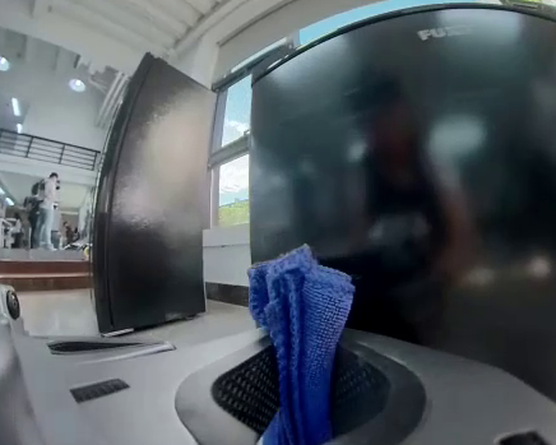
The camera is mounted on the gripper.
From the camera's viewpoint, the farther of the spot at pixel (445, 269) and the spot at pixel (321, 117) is the spot at pixel (321, 117).
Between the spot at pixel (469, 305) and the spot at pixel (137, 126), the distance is 920 mm.
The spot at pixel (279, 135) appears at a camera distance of 170 mm.
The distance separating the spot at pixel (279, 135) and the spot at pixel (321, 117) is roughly 42 mm.
